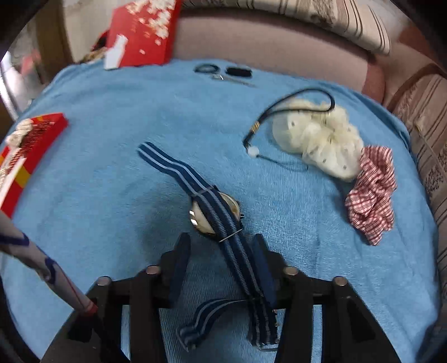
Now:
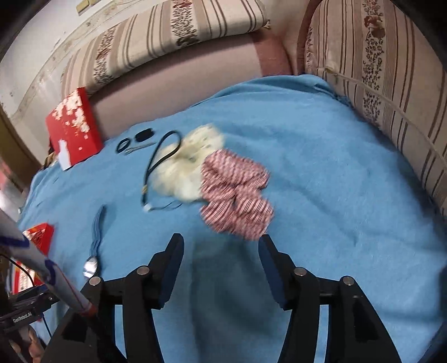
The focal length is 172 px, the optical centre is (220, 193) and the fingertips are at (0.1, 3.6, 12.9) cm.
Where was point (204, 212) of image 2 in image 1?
[354, 197]
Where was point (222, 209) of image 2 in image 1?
[371, 203]
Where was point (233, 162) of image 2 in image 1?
[392, 167]
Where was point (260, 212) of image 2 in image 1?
[389, 222]
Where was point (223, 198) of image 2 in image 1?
[377, 194]
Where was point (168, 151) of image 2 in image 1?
[308, 105]
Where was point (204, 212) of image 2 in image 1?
[353, 197]
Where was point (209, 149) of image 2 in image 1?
[350, 133]
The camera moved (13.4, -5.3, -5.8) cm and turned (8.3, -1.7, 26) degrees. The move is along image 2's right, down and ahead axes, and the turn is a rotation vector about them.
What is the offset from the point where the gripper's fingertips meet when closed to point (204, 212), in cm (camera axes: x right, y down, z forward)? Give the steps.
Match in image 1: (354, 197)
Lens distortion: too large to triangulate
Estimated depth: about 17.6 cm
Right of the camera = (x - centre x) * depth / focal length = (204 - 220) * 17.6 / 172 = -1.6 cm
Down from the camera = (y - centre y) * depth / focal length = (212 - 193) * 17.6 / 172 = 1.9 cm
From the fingertips = (right, down, depth) - fingertips = (-1.6, 1.9, 17.6) - (0.1, 3.6, 12.9) = (-1.7, -1.7, 4.7) cm
Would the fingertips close on that exact spot? no
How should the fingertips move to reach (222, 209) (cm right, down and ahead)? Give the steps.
Match in image 1: (371, 203)
Lens distortion: too large to triangulate
Estimated depth: about 16.8 cm
Right of the camera = (x - centre x) * depth / focal length = (222 - 220) * 16.8 / 172 = 0.2 cm
Down from the camera = (y - centre y) * depth / focal length = (209 - 193) * 16.8 / 172 = 1.6 cm
From the fingertips = (right, down, depth) - fingertips = (0.2, 1.6, 16.8) - (0.1, 3.6, 12.9) = (0.1, -2.0, 3.9) cm
Would the fingertips close on that exact spot? no
